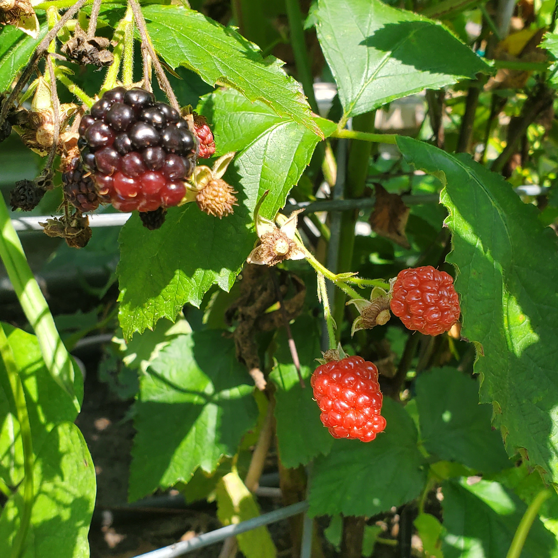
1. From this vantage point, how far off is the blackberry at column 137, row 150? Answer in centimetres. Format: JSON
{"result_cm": 13.0}
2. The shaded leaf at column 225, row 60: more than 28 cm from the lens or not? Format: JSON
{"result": false}
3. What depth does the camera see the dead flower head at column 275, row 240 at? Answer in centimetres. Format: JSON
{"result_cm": 16.4}
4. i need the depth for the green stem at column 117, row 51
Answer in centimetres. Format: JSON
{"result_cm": 15.0}
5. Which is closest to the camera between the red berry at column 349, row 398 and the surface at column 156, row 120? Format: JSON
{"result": "surface at column 156, row 120"}
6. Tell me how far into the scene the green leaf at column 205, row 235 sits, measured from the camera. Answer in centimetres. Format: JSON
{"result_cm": 17.3}
